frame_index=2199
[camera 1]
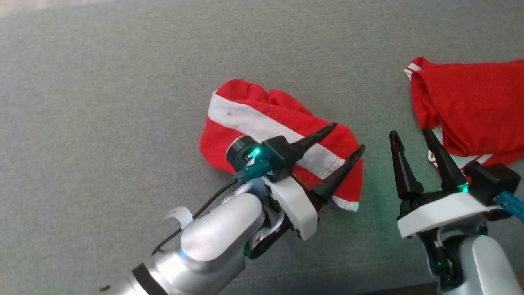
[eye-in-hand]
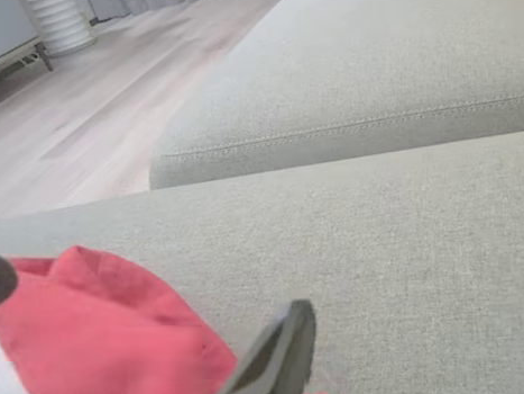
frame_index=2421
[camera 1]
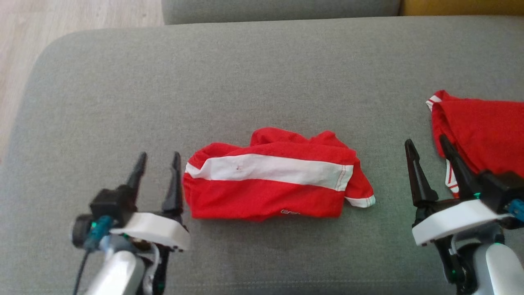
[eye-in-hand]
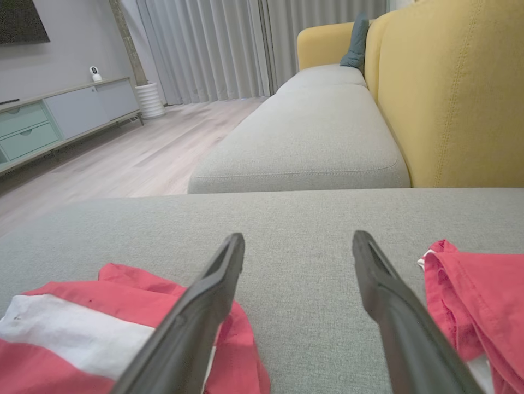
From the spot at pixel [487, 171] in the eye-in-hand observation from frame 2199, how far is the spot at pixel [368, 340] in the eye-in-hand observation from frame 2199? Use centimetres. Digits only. 16.3
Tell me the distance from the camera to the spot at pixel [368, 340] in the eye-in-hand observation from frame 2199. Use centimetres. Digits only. 24.9
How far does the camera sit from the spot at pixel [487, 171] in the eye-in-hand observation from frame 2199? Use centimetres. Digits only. 34.7
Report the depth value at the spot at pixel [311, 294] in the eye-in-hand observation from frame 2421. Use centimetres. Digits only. 24.9
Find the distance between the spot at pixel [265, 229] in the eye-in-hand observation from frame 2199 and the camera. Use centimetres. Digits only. 37.8
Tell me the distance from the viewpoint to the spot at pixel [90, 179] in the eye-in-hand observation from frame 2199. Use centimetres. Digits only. 173.9
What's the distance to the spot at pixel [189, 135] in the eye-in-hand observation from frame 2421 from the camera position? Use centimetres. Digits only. 250.1
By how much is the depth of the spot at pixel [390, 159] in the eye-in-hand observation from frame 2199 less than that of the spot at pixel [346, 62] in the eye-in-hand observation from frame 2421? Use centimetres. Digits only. 175.7
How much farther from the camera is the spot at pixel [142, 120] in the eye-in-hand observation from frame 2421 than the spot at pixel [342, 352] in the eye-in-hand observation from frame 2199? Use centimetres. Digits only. 321.1
